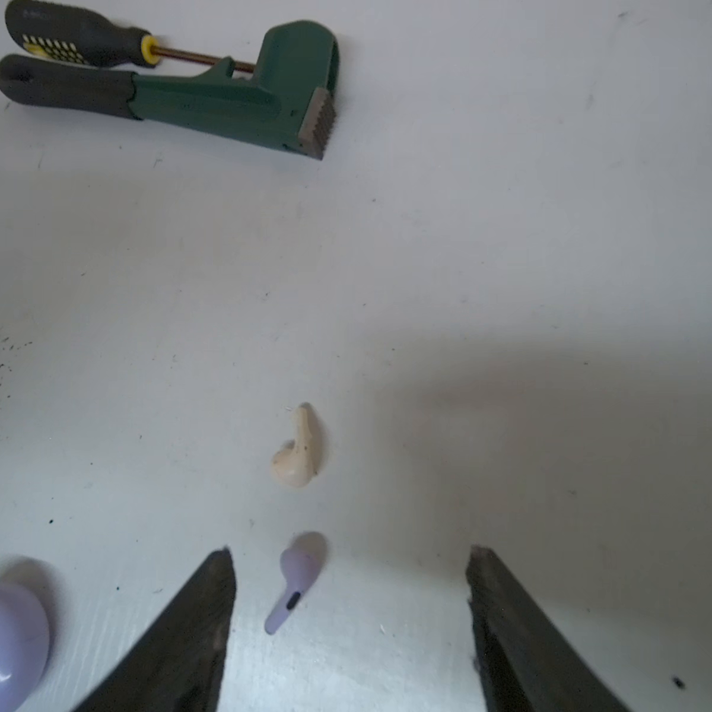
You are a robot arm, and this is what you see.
gripper-frame offset to the screwdriver (inches; use signs: + is left and up and forward): +6.7, +5.5, +8.9
